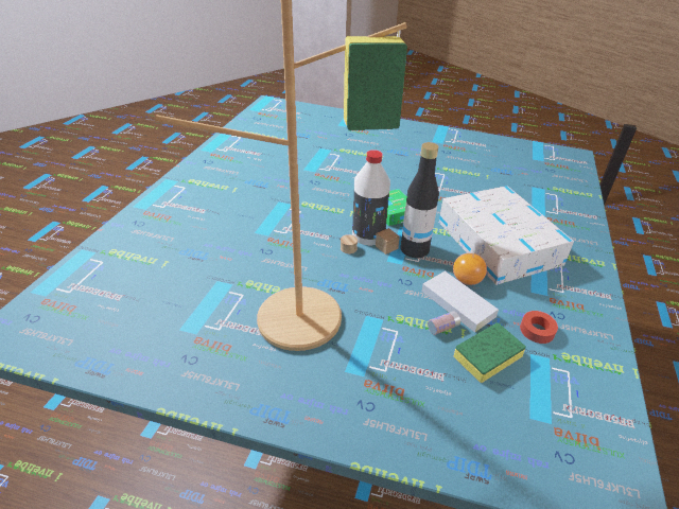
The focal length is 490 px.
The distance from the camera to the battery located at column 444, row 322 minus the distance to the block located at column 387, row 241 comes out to -0.156 metres.
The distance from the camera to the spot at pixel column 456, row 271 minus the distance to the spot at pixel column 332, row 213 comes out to -0.194 metres.
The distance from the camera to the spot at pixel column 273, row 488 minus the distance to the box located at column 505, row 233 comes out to 0.481 metres.
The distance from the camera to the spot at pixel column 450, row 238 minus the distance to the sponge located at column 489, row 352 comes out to 0.276 metres.
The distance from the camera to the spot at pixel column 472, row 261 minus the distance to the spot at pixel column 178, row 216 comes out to -0.184 metres.
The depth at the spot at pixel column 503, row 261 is 0.886 metres.
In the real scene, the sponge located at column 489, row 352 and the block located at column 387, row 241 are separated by 0.309 metres, point to point.
